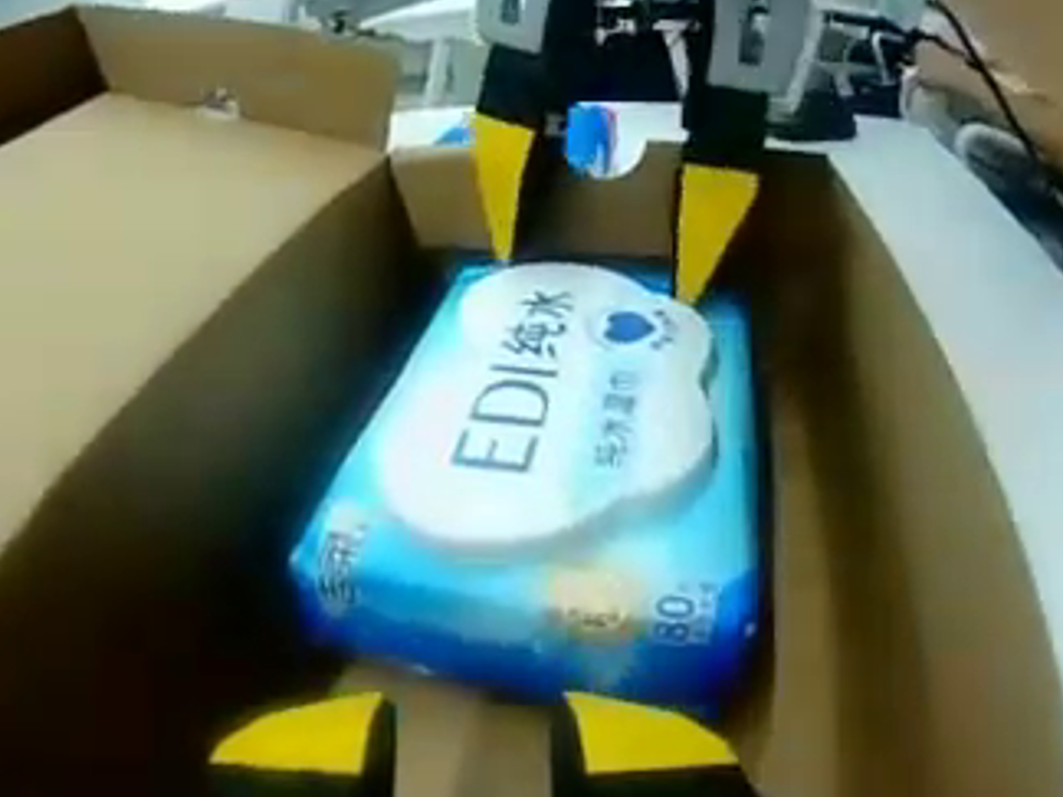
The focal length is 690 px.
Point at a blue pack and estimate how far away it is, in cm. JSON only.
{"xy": [536, 523], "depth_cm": 13.9}
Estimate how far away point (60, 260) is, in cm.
15.7
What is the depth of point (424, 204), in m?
0.24
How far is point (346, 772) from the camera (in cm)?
8.7
